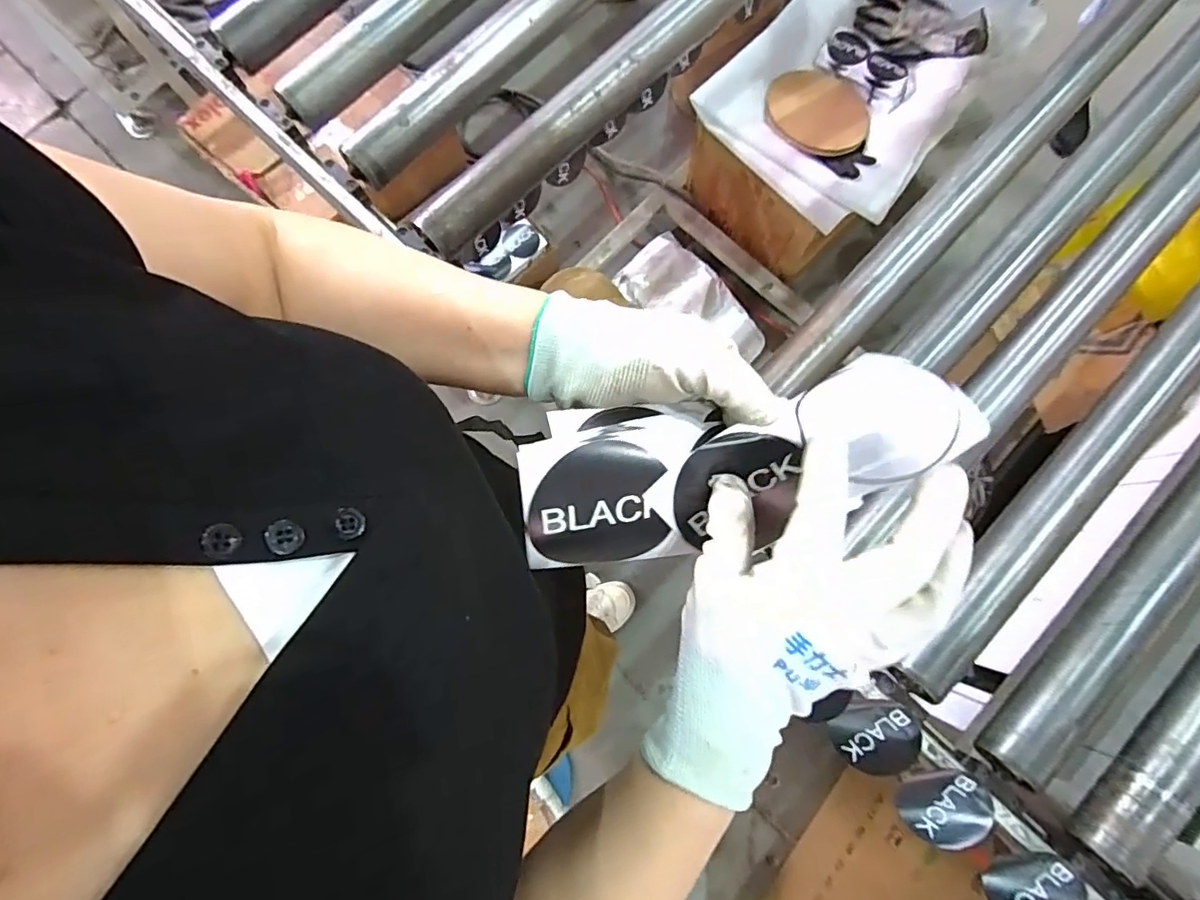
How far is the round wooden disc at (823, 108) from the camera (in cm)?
103.7
